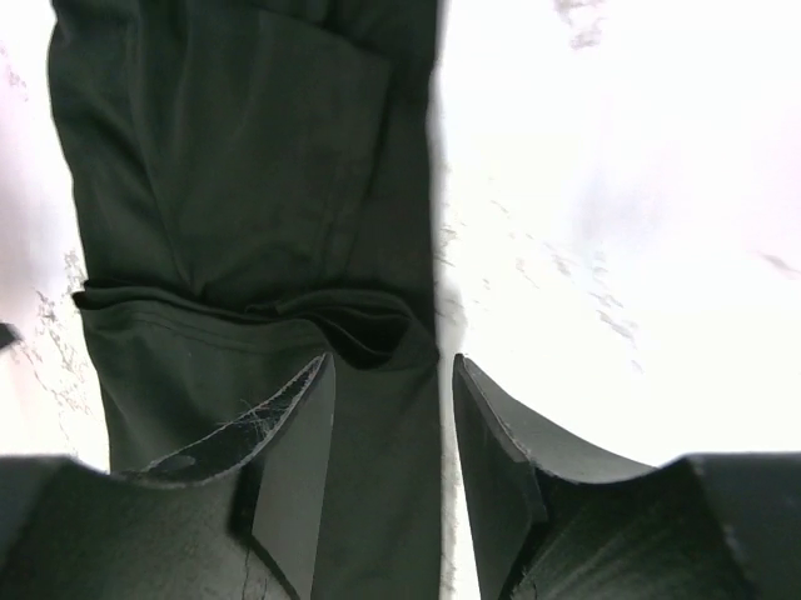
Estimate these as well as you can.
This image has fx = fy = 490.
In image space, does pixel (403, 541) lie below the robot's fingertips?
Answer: Yes.
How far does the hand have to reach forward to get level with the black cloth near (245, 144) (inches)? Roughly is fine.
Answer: The remaining forward travel before the fingers are even with the black cloth near (245, 144) is 5 in.
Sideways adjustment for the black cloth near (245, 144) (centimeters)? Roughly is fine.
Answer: The lateral move that lines the hand up with the black cloth near (245, 144) is 7 cm to the left.
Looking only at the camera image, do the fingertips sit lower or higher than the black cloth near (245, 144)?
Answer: The fingertips are lower in the camera image.
